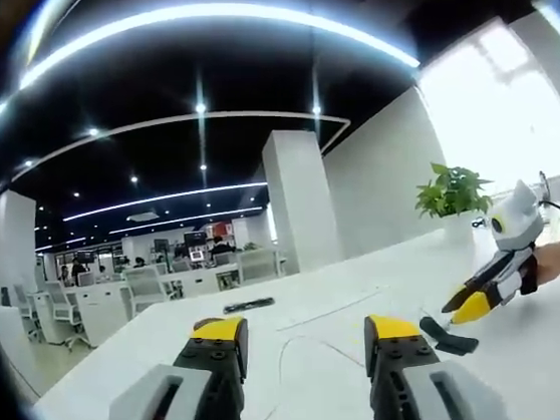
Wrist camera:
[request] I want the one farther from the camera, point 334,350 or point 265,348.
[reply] The farther one is point 265,348.
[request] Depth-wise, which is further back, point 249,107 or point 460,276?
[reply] Point 249,107 is farther.
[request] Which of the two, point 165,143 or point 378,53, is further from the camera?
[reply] Point 165,143 is the farther one.
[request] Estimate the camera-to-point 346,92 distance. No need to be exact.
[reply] Roughly 2.3 meters.
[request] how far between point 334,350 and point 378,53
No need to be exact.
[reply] They're about 2.5 meters apart.
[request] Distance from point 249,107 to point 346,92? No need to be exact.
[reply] Around 1.2 meters, point to point.
